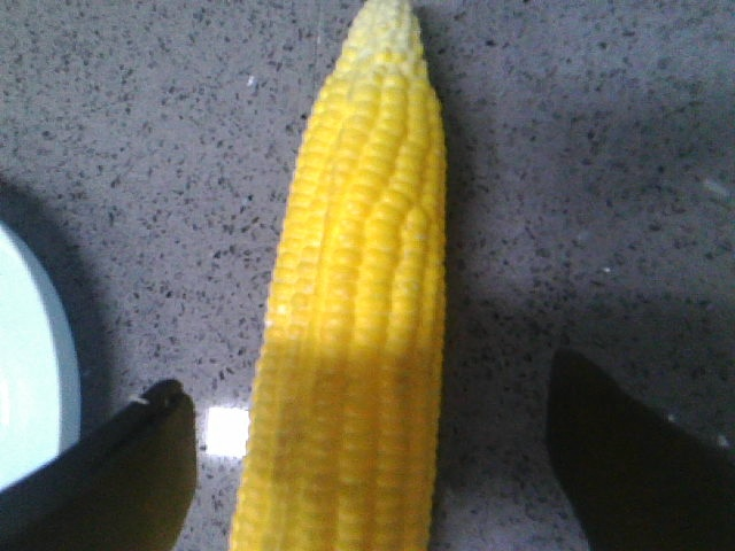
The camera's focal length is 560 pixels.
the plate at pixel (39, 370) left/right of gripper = left
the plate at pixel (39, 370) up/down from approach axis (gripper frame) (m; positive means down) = 0.030
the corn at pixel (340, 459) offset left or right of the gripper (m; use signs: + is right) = -0.009
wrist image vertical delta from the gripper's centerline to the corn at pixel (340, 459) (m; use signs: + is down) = 0.019
